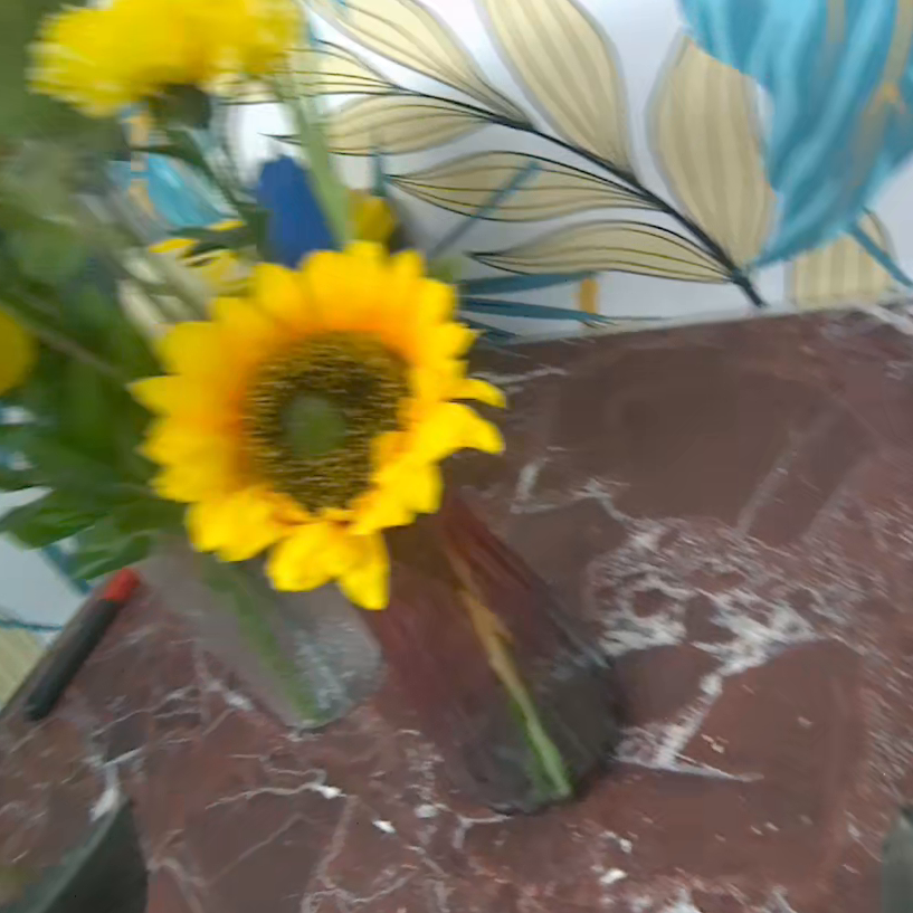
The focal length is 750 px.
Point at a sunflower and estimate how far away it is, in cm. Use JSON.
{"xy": [304, 396], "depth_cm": 22.7}
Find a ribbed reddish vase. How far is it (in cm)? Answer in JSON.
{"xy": [497, 671], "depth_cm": 35.5}
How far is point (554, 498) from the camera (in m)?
0.562
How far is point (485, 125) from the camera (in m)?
0.633
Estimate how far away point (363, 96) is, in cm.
66.1
